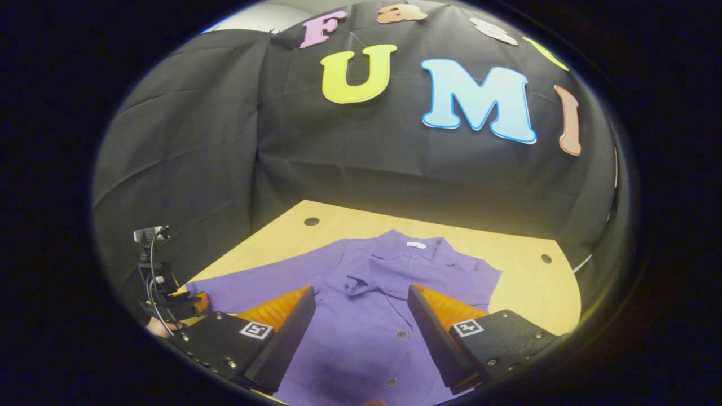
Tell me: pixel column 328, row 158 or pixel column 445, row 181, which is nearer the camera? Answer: Pixel column 445, row 181.
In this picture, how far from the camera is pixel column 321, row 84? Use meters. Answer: 0.535 m.
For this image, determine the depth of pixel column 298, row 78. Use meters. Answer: 0.551 m.
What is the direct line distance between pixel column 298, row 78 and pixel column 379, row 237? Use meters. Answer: 0.799 m.
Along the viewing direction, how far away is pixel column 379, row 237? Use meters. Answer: 0.503 m.
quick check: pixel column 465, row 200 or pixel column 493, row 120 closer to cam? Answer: Pixel column 493, row 120.
